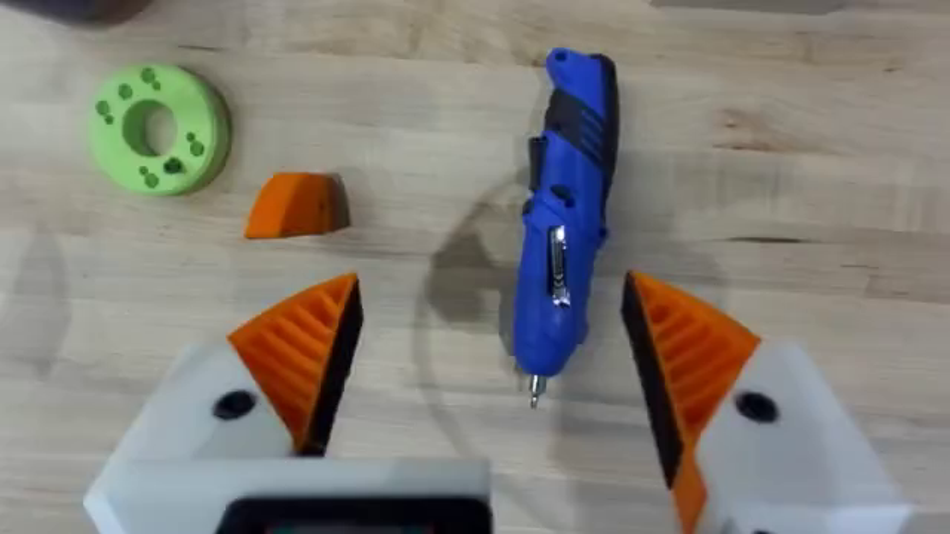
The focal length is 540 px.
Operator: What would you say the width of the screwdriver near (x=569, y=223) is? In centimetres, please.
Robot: 5.3
